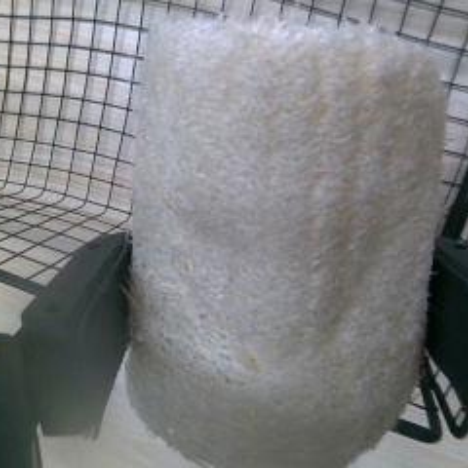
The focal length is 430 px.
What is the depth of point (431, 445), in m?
0.202
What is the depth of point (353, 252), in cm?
7.1
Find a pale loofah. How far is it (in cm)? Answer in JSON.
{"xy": [289, 234], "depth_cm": 6.8}
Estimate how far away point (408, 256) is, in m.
0.076
